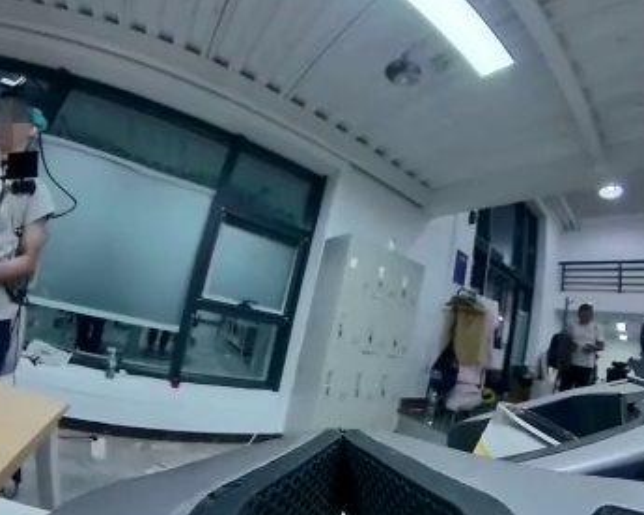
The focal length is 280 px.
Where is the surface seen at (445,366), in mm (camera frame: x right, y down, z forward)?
(1283, 1123, 2635)

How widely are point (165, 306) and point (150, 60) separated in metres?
1.867

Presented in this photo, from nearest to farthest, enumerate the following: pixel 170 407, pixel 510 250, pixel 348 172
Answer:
1. pixel 170 407
2. pixel 348 172
3. pixel 510 250

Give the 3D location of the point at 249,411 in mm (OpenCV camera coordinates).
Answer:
(-568, 1162, 1927)

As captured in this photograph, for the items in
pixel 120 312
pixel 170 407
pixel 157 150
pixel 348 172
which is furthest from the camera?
pixel 348 172

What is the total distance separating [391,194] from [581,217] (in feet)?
20.805

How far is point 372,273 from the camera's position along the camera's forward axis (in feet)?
7.122

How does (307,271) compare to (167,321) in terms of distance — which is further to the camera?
(307,271)

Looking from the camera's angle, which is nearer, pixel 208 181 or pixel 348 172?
pixel 208 181

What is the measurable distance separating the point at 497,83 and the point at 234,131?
2.084 m

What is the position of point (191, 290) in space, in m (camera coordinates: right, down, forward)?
(-1.042, 0.245, 2.138)

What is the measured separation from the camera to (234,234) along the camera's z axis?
2.399 meters

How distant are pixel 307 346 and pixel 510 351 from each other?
191.70 inches

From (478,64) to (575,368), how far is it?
3290 millimetres

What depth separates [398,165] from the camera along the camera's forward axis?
286.6 centimetres

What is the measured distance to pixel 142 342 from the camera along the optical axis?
1935 millimetres

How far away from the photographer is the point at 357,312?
6.804 feet

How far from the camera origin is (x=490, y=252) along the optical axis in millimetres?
4373

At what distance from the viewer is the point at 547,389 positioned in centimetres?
406.1

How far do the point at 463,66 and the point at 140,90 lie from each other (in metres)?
2.379

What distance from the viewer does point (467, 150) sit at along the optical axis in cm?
231.2

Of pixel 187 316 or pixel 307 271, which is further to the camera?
pixel 307 271

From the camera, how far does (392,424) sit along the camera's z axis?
2158 millimetres
